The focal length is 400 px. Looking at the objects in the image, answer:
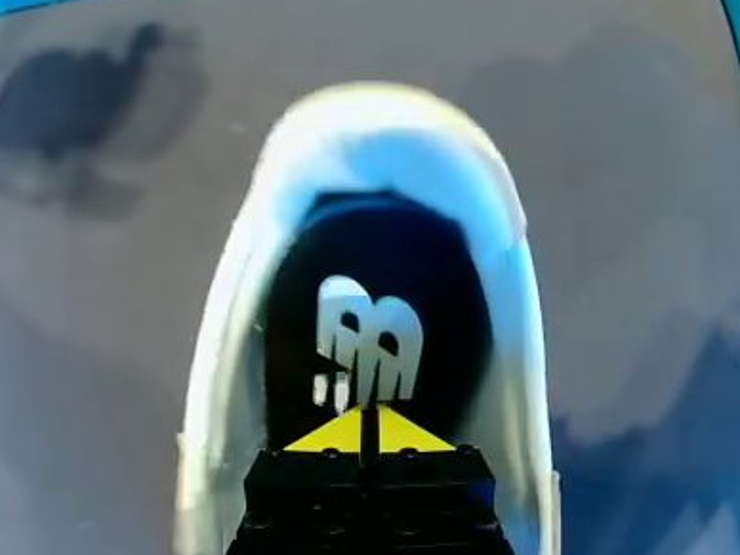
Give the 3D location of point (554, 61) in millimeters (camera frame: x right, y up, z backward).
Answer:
(103, 120, -185)

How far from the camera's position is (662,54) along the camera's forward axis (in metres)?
0.183

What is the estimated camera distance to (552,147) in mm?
179

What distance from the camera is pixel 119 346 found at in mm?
179

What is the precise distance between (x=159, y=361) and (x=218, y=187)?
0.092m

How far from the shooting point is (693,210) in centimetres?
17.2

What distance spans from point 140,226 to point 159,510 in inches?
6.07

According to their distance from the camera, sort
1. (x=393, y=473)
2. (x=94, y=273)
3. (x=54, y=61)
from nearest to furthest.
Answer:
(x=393, y=473), (x=94, y=273), (x=54, y=61)

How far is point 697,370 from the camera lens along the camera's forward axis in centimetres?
16.3

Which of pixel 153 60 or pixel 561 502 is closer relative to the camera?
pixel 561 502

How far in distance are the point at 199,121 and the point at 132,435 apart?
0.172 m

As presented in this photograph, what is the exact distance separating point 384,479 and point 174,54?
0.248 m

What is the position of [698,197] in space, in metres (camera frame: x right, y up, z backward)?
(0.191, 0.044, -0.172)

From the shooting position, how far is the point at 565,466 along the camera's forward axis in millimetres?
163

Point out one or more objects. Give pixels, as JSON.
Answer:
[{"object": "insole", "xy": [393, 271]}]

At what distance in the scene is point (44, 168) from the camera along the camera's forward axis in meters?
0.195

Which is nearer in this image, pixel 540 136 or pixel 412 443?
pixel 412 443

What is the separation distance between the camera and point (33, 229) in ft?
0.625
